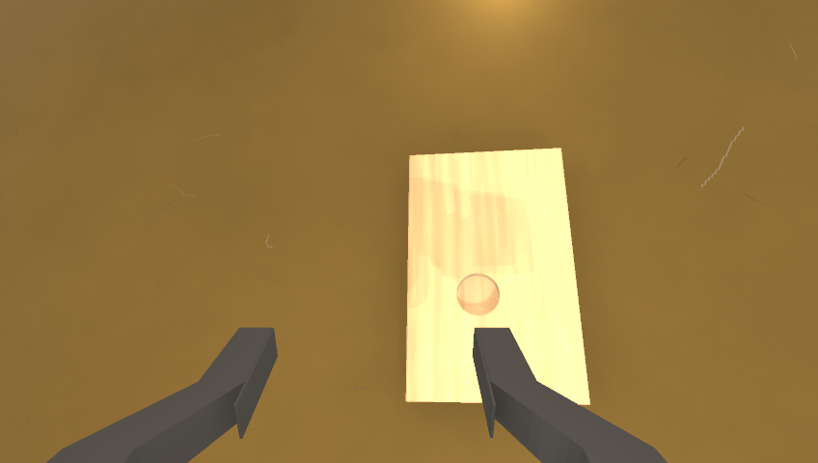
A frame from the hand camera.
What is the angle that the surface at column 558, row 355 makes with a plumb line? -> 90°
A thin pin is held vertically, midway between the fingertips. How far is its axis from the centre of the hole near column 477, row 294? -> 3.9 cm
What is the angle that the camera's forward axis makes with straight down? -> 21°
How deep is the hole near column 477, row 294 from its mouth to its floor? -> 0.5 cm
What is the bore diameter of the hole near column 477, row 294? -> 1.6 cm
